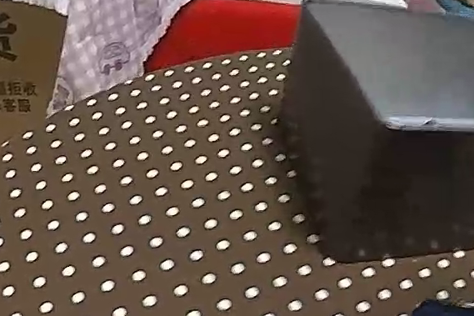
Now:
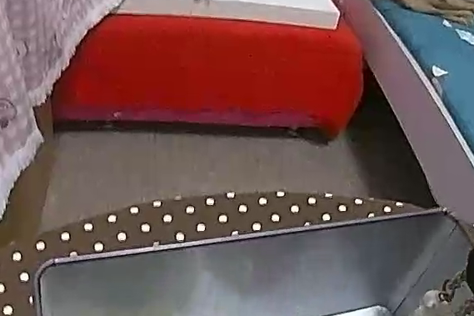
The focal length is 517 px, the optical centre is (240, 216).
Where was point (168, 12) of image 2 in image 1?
out of view
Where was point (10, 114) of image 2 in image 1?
[124, 58]
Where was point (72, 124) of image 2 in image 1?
hidden
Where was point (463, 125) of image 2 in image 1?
out of view
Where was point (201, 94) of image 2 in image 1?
hidden
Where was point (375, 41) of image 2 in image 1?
hidden
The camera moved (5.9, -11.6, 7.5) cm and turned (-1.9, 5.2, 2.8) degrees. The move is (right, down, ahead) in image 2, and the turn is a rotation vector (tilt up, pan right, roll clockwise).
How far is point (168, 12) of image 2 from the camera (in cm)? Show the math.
Match in image 1: out of view, so can't triangulate
Depth by eye ≈ 109.9 cm
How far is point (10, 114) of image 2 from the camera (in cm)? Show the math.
Match in image 1: (124, 58)
Lens distortion: too large to triangulate
Depth by eye ≈ 65.6 cm
